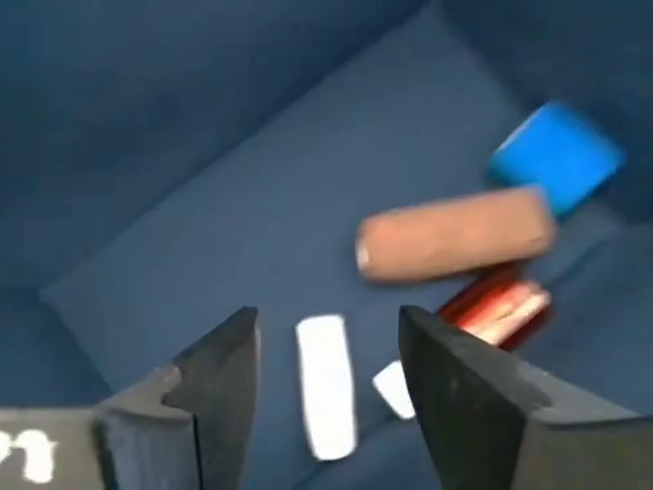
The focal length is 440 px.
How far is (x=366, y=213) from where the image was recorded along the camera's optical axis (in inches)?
11.01

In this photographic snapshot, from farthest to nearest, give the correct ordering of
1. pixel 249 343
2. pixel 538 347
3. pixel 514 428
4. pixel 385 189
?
pixel 385 189, pixel 538 347, pixel 249 343, pixel 514 428

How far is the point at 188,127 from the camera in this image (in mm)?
242

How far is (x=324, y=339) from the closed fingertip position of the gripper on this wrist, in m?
0.150

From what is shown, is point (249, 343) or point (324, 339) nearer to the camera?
point (249, 343)

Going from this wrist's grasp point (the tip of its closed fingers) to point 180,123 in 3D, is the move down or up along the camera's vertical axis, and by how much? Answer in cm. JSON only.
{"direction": "up", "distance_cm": 8.7}

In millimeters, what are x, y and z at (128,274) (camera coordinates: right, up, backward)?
(-126, -19, -271)

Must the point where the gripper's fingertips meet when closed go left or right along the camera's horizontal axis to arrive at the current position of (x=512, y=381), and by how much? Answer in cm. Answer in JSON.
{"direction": "right", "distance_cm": 2.7}

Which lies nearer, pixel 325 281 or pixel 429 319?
pixel 429 319

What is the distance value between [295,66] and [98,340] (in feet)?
0.673

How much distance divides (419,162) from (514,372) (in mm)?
228

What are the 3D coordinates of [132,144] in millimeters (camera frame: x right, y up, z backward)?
(-102, 52, -224)

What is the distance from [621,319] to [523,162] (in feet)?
0.329

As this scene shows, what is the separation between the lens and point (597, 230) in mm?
288

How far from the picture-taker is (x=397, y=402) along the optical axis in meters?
0.253

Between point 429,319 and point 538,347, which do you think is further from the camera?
point 538,347

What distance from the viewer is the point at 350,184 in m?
0.283

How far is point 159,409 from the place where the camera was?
0.188 feet

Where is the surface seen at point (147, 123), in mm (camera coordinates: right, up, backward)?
(-92, 62, -219)

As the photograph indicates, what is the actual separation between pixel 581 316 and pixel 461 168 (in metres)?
0.109

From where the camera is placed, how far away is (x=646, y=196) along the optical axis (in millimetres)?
265

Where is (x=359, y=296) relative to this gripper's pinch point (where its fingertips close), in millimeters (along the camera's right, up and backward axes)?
(18, -11, -157)

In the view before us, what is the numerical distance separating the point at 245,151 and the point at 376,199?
0.297 ft

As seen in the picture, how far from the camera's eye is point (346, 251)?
0.273 meters

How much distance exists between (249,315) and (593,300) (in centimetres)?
21.7

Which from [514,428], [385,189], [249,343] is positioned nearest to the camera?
[514,428]

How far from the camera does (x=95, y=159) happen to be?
0.214m
